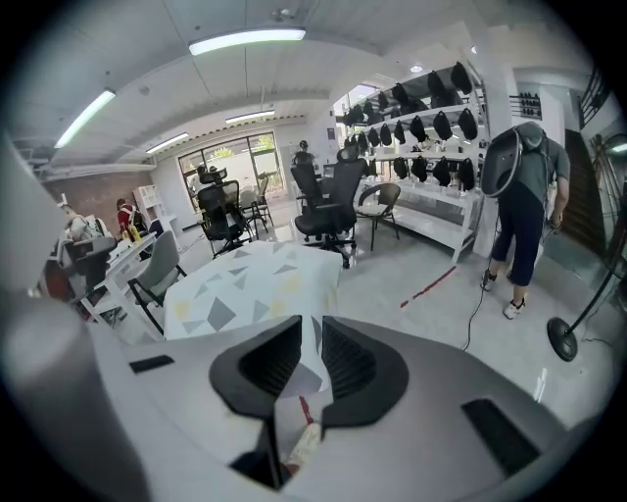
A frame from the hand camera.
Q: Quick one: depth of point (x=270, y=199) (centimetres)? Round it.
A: 481 centimetres
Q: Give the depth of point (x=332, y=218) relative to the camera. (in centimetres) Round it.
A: 123 centimetres
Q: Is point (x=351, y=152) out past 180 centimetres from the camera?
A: no
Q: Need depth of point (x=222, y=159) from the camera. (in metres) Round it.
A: 3.98 metres
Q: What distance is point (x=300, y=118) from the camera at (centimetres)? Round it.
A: 391 centimetres
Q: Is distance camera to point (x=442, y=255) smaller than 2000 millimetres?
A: yes
